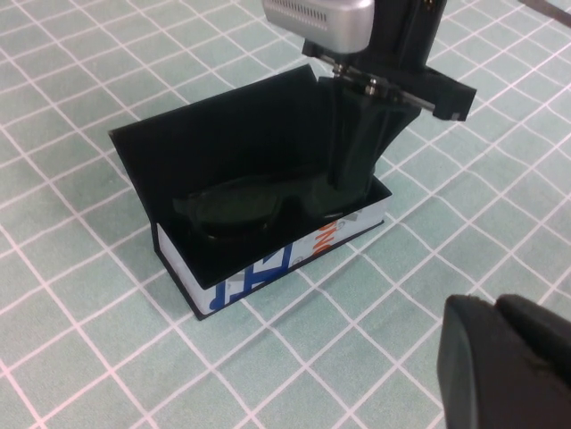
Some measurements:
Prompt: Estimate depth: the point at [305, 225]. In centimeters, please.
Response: In this image, the depth of the point at [305, 225] is roughly 37.7 centimeters.

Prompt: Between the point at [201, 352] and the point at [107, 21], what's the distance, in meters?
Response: The segment joining the point at [201, 352] and the point at [107, 21] has a length of 0.377 meters.

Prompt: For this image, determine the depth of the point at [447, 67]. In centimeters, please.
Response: The camera is separated from the point at [447, 67] by 57.0 centimeters.

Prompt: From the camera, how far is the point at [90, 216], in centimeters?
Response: The estimated depth of the point at [90, 216] from the camera is 40.5 centimeters.

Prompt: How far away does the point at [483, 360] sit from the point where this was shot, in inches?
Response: The point at [483, 360] appears at a camera distance of 3.2 inches.

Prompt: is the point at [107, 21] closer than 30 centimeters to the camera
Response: no

